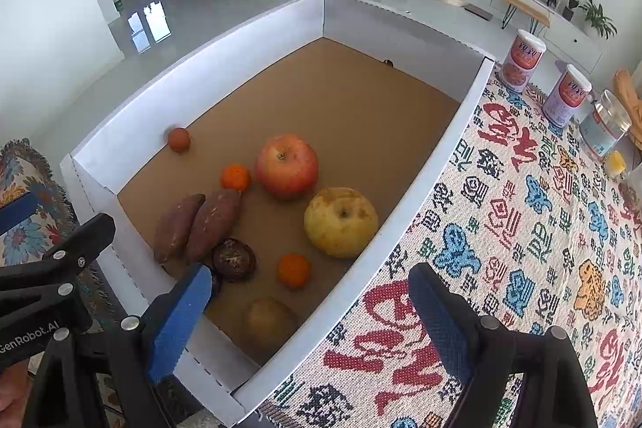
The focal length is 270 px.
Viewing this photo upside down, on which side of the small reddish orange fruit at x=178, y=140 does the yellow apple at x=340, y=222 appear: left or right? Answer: left
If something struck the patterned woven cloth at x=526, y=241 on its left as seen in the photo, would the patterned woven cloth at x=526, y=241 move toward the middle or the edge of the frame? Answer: the edge
